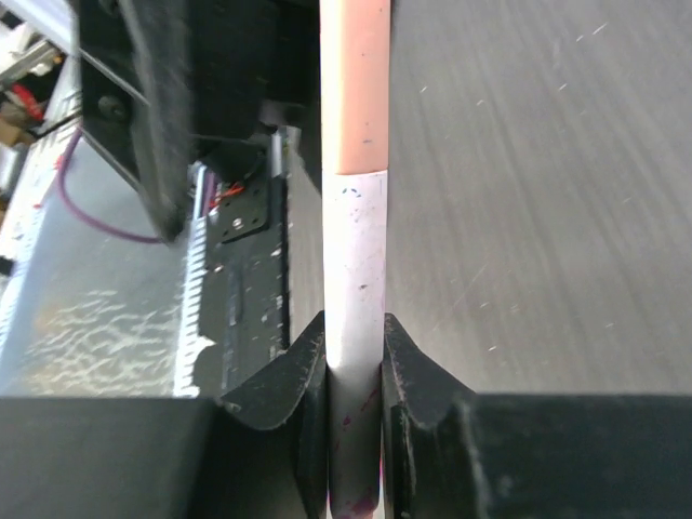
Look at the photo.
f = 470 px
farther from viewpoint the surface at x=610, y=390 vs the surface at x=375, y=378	The surface at x=610, y=390.
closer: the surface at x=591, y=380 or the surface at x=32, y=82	The surface at x=591, y=380.
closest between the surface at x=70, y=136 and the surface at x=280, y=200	The surface at x=280, y=200.
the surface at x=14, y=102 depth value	93cm.
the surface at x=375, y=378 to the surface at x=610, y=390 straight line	25cm.
